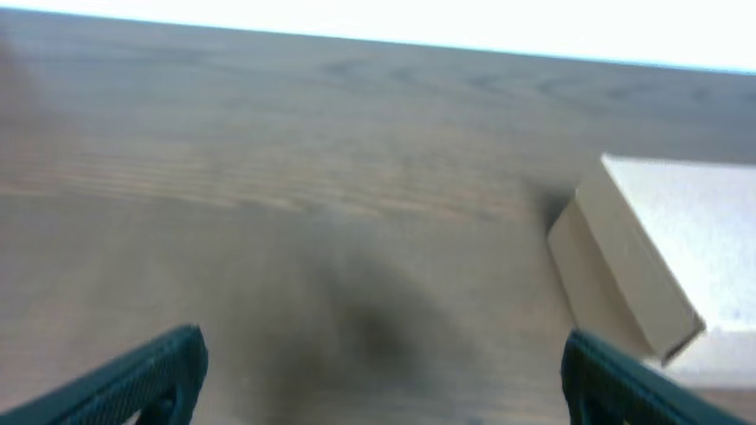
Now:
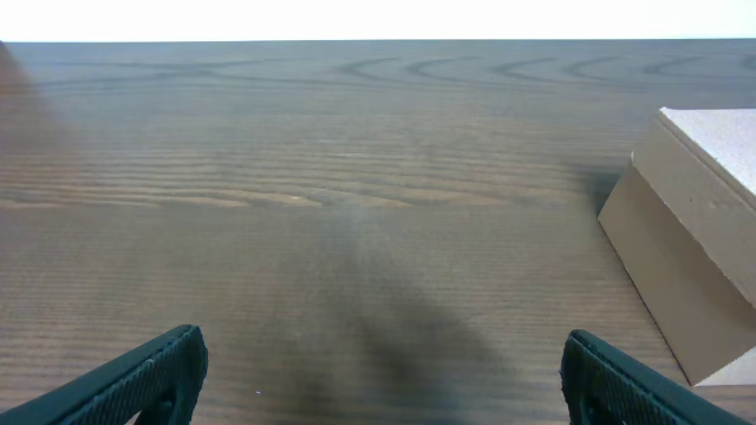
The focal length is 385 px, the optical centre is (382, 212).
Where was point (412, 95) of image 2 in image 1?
[395, 102]
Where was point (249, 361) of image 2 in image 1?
[238, 352]
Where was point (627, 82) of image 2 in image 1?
[592, 104]
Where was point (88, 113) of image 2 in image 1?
[77, 97]
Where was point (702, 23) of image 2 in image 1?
[665, 52]
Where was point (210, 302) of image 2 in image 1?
[203, 297]
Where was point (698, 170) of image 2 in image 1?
[622, 216]
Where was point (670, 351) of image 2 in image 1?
hidden
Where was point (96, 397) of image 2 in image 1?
on the gripper
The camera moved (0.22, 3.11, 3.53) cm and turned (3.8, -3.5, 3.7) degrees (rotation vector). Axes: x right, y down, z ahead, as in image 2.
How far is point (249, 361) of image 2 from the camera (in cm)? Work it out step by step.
Match in image 1: (238, 352)
Lens distortion: small
Corrected for the turn = (238, 352) rotated by (-3.8, 3.5, -3.7) degrees = (271, 387)
Shift in y = 387 - 361 = 26 px
Pixels from centre = 387 - 212 = 175 px
Depth = (focal length × move down - pixels from centre × move ahead) / shift = (385 × 3.11 - 175 × 3.53) / 26 = (1197.35 - 617.75) / 26 = 579.6 / 26 = 22.3 cm
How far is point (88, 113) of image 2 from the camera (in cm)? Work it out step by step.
Match in image 1: (77, 97)
Lens distortion: small
Corrected for the turn = (77, 97) rotated by (-3.8, 3.5, -3.7) degrees = (112, 147)
Shift in y = 147 - 113 = 34 px
Pixels from centre = 147 - 212 = -65 px
Depth = (focal length × move down - pixels from centre × move ahead) / shift = (385 × 3.11 - (-65) × 3.53) / 34 = (1197.35 - (-229.45)) / 34 = 1426.8 / 34 = 42.0 cm
